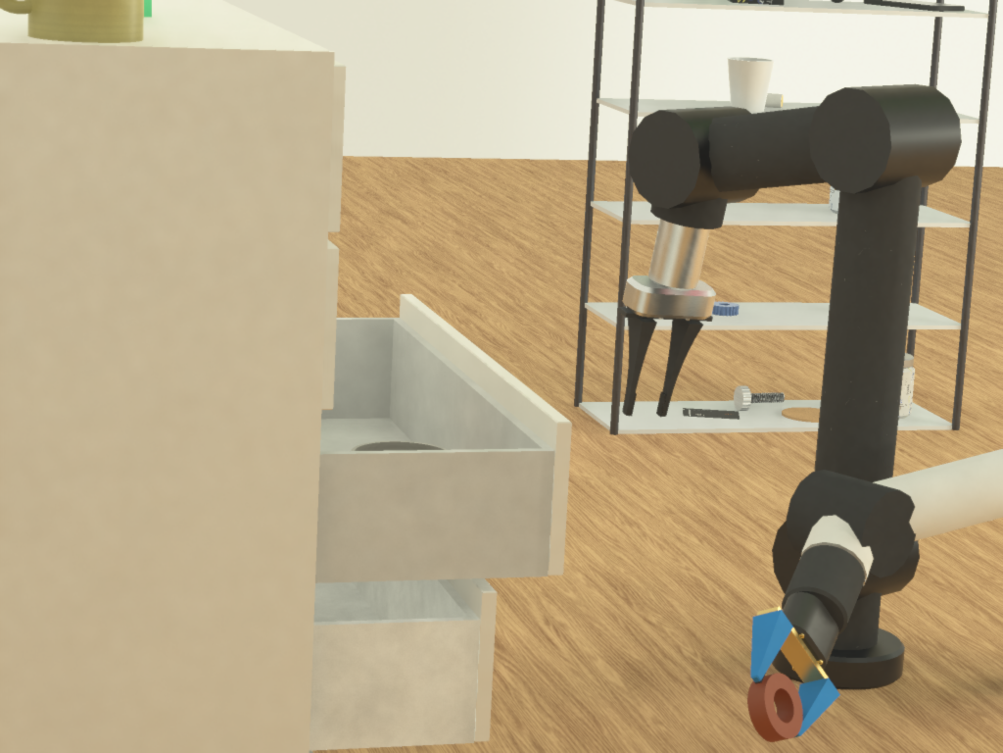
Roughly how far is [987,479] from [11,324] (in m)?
1.101

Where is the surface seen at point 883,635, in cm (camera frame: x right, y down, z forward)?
(40.9, 27.8, 273.6)

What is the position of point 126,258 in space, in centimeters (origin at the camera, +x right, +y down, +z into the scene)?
(-27.4, -8.6, 186.4)

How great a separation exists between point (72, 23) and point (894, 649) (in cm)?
123.9

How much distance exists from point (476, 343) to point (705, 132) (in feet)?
5.489

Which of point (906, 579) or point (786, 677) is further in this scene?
point (906, 579)

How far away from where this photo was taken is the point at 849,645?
2680 millimetres

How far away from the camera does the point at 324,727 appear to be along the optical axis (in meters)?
1.998

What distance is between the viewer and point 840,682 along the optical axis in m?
2.657

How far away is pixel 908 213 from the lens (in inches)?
101.96

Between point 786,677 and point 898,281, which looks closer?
point 786,677

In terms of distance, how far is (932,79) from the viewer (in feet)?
13.011

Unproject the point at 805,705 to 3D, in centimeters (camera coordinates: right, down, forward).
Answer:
(28.3, 30.6, 237.5)

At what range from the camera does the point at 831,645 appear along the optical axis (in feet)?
7.892

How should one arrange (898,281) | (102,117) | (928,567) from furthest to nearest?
(928,567) > (898,281) > (102,117)

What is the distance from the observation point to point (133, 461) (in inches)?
74.69

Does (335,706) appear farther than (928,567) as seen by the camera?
No

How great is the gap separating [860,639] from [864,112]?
556 mm

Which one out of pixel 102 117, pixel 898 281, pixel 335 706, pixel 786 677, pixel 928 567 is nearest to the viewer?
pixel 102 117

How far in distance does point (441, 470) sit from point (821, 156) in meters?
0.778

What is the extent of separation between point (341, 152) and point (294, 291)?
0.109m

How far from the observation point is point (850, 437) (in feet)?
8.639

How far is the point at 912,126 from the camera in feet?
8.369
